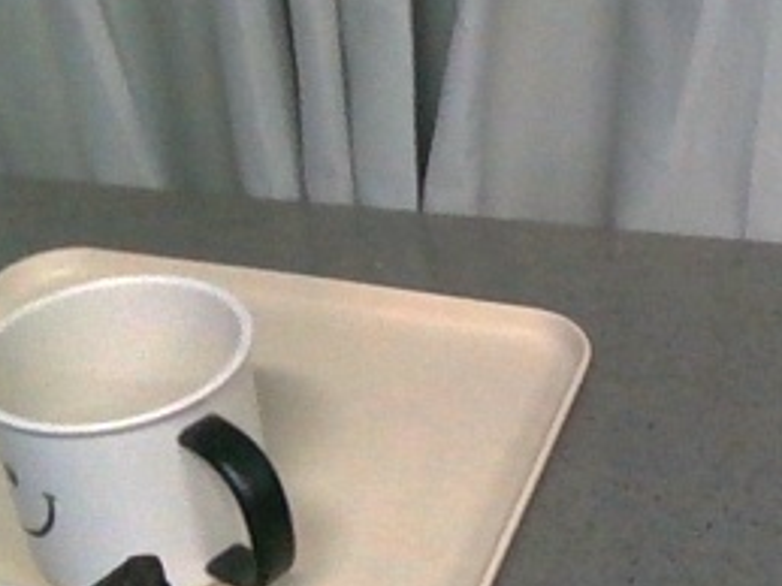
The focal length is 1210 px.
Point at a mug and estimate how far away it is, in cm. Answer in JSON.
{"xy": [110, 388], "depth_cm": 46.1}
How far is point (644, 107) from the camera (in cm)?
62.9
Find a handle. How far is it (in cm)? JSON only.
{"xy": [252, 563], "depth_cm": 41.8}
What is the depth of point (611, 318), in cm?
60.1
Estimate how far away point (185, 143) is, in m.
0.715
